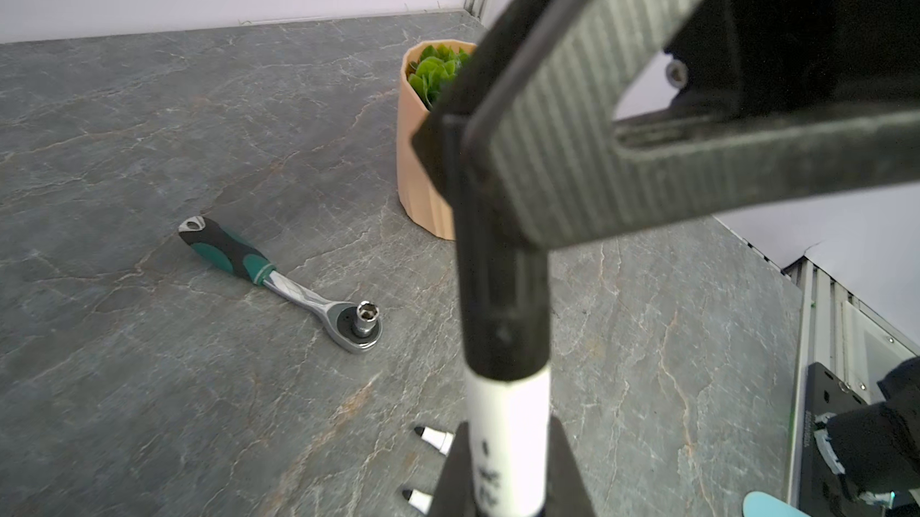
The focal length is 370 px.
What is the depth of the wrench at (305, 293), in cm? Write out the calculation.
Actual span ≈ 15.5 cm
Edges: (186, 220), (378, 338)
Span in the image = √((378 - 186)² + (338 - 220)²) = 225 px
Distance from the camera = focal length × actual span / span in the image = 370 × 15.5 / 225 = 25.5 cm
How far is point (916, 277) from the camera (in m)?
0.526
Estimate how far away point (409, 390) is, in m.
0.259
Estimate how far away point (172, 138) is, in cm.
30.9
